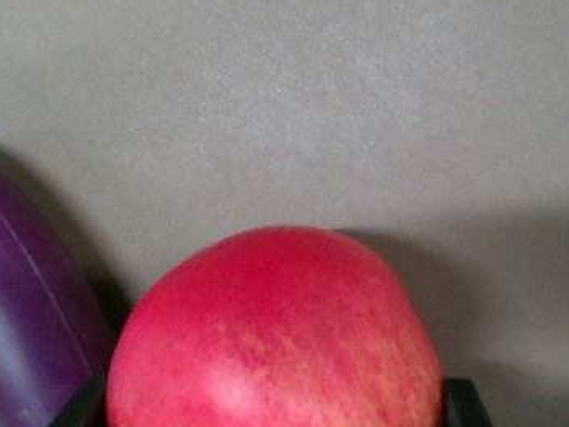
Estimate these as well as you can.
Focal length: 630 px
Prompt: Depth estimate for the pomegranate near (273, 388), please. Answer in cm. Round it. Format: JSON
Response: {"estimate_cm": 12}

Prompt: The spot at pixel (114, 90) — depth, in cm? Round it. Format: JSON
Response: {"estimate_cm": 20}

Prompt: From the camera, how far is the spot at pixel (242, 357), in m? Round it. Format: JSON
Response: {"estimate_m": 0.12}

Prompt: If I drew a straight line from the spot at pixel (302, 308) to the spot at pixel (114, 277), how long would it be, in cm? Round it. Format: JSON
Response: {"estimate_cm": 10}

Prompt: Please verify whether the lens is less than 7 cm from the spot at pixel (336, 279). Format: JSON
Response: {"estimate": false}

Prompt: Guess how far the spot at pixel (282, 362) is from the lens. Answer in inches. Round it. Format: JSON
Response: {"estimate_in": 5}

